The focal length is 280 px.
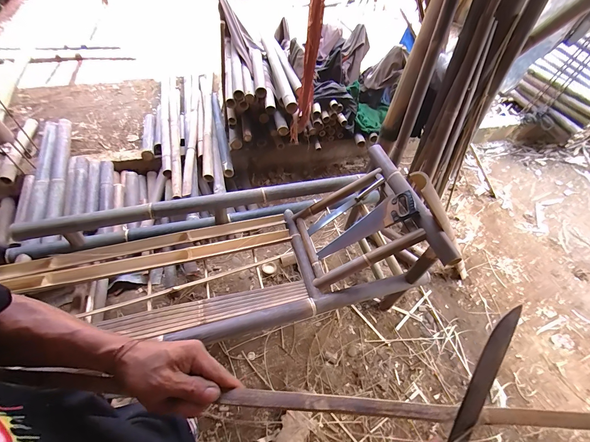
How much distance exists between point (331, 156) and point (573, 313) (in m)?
1.696

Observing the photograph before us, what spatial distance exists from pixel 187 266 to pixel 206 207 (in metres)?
0.411

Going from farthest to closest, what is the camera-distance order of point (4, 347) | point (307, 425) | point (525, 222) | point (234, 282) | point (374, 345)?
point (525, 222), point (234, 282), point (374, 345), point (307, 425), point (4, 347)

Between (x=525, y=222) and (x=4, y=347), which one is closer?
(x=4, y=347)

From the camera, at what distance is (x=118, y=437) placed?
333mm

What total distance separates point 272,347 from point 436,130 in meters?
1.385

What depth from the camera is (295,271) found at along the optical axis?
155.3 centimetres

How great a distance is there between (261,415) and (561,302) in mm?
1740

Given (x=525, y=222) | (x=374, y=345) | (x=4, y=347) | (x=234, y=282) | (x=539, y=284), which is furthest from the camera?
(x=525, y=222)

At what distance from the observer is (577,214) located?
6.544ft

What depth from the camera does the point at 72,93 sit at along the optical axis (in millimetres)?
1842

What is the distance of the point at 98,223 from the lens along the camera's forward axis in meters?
1.083

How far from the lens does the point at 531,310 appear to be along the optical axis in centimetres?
151.4

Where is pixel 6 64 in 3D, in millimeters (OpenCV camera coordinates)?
(-1992, -1081, 1895)

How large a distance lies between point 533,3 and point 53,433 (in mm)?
1876

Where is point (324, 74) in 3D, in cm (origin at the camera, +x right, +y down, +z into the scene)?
(19.5, -96.9, 181.8)

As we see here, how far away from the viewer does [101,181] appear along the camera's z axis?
1446 mm

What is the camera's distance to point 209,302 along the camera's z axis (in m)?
1.076

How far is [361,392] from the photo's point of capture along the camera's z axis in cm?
122.3

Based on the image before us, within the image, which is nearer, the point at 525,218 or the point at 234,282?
the point at 234,282

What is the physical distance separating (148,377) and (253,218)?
1093 mm

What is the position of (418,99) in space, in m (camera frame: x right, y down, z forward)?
(0.577, -0.567, 1.285)

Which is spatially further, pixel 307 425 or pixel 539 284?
pixel 539 284
